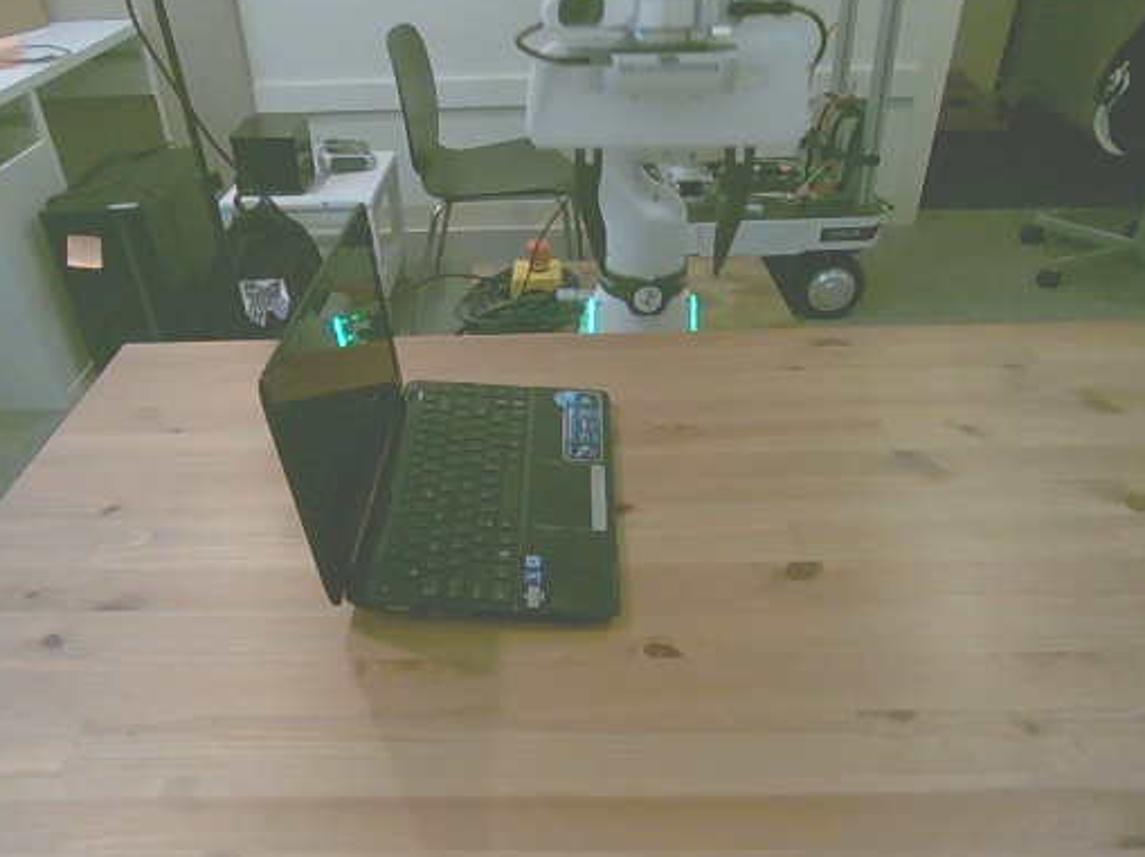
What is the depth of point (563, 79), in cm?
62.9
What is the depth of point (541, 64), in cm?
62.1
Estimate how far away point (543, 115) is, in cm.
64.0
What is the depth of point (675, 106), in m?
0.626
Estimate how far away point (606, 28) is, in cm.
59.7
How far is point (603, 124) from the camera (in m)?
0.638
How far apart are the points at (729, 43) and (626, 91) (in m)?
0.076
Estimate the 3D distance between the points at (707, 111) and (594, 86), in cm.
8.2
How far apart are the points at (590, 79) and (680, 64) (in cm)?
6.3
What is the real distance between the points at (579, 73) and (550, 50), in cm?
2.7
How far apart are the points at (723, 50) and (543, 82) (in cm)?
12.6
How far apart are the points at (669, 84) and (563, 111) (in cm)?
7.7
